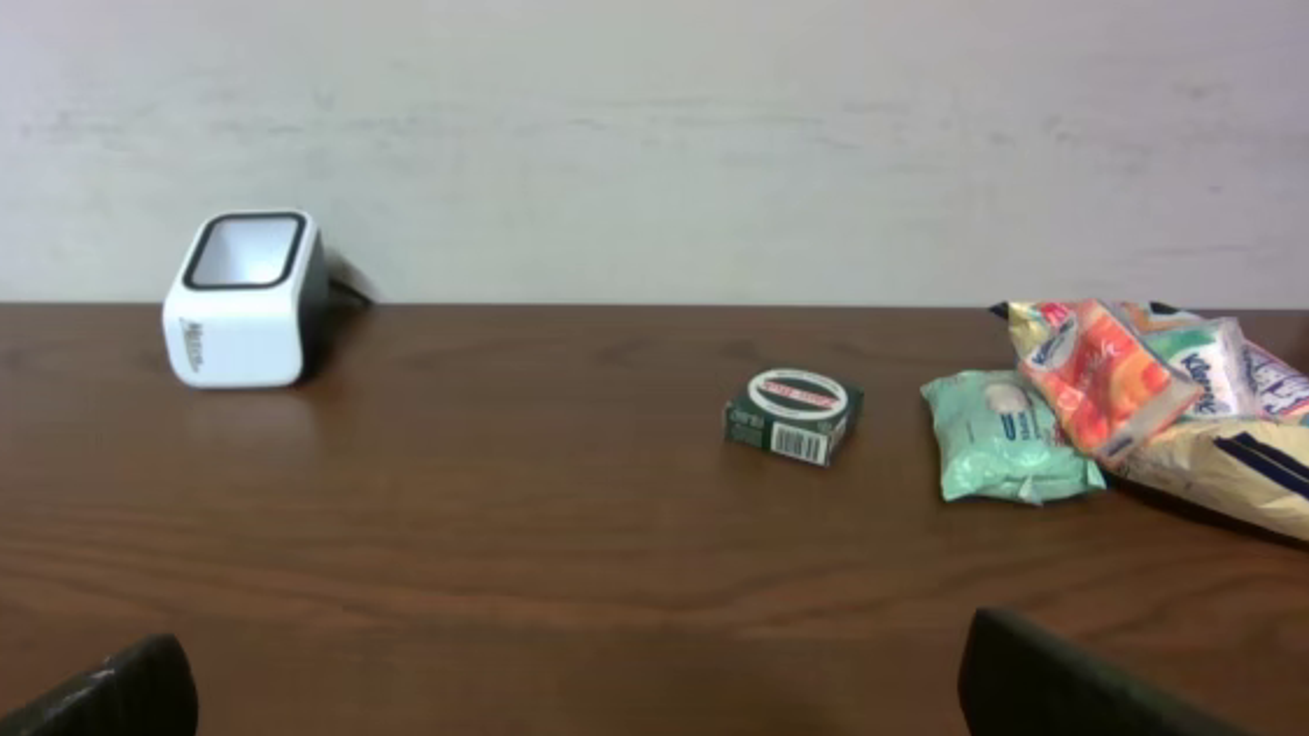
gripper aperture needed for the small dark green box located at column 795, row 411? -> roughly 67 millimetres
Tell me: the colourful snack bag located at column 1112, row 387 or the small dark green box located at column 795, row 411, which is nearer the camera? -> the colourful snack bag
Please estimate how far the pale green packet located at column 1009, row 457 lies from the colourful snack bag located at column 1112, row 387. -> roughly 55 millimetres
